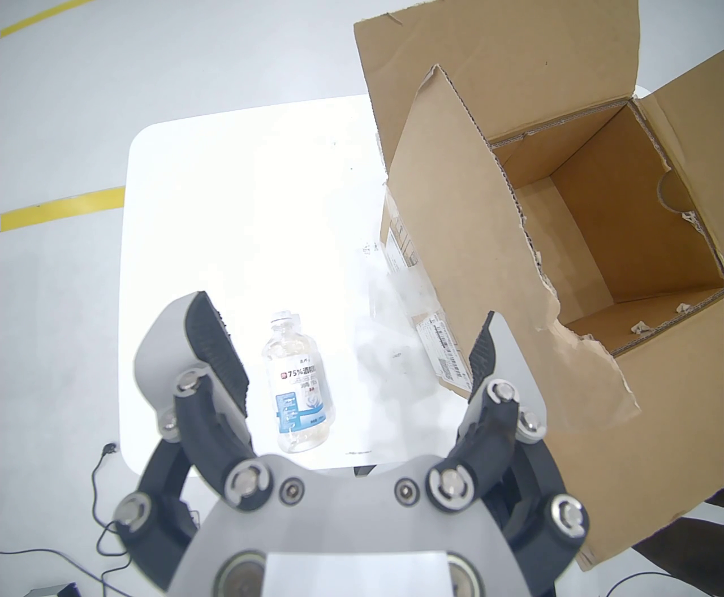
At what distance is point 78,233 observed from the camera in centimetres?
112.5

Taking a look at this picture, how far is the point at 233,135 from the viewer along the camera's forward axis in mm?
463

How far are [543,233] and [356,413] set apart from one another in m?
0.403

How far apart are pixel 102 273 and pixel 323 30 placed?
1558mm

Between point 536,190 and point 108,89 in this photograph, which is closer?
point 536,190

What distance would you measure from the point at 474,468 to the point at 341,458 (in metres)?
0.369

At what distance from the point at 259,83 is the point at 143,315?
1.330 meters

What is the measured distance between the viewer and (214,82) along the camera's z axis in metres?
1.229

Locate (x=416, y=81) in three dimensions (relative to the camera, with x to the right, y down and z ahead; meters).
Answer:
(0.057, -0.197, 0.232)

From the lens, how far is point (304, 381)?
342mm

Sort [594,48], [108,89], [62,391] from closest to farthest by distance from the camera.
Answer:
[594,48] → [62,391] → [108,89]

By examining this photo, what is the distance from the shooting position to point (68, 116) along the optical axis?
4.002 ft

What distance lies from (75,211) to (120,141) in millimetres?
386

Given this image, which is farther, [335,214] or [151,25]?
[151,25]

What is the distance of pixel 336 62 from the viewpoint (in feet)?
4.078

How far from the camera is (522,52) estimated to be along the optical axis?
23.3 cm

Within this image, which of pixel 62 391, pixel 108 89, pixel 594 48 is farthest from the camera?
pixel 108 89

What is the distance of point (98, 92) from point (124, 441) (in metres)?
1.809

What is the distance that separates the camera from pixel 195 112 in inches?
47.32

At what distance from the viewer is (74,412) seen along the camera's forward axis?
99.6 centimetres

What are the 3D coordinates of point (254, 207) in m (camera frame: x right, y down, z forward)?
(-0.161, -0.158, 0.442)

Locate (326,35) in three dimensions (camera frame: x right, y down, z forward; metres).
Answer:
(-0.131, -1.333, 1.272)

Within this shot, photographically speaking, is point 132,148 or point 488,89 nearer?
point 488,89
